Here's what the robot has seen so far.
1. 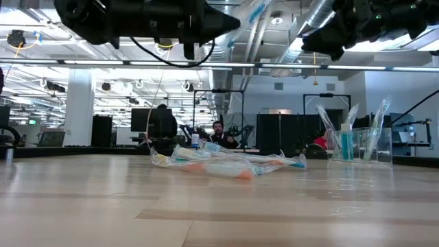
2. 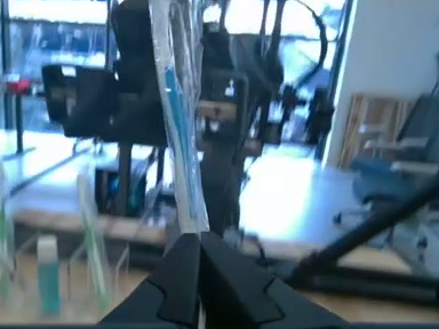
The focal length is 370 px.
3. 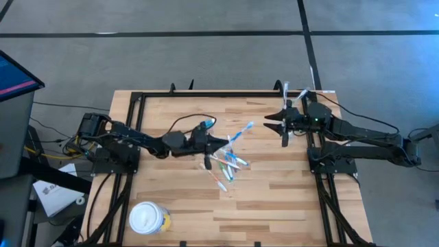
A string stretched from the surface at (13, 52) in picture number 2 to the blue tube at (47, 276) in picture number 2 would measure 4.68 metres.
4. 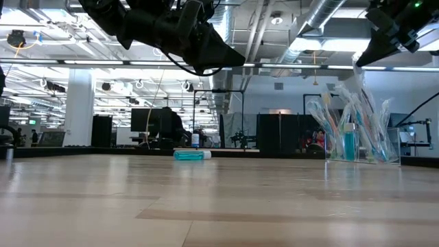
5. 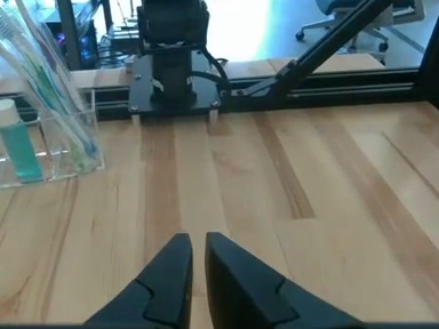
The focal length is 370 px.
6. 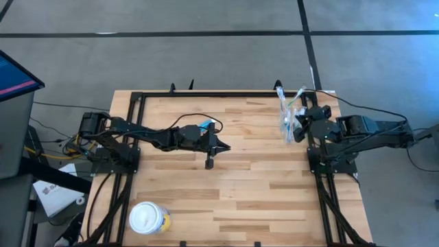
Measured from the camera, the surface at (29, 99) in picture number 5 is 0.35 metres away.
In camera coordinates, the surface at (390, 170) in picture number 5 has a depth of 0.44 metres.
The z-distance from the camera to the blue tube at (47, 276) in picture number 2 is 0.41 metres.
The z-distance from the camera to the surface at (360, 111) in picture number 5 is 0.55 metres.
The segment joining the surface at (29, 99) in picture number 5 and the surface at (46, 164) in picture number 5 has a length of 0.08 metres.
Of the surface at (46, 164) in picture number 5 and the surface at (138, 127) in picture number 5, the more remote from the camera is the surface at (138, 127) in picture number 5.
